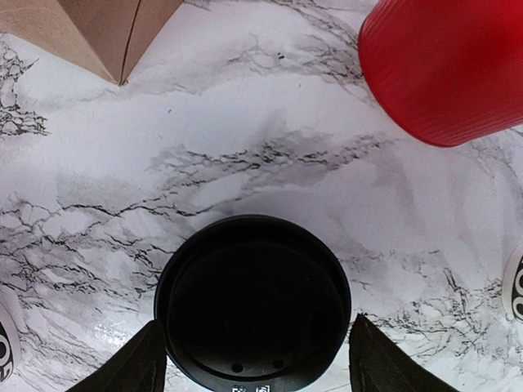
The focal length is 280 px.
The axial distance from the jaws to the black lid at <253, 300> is 9 mm.
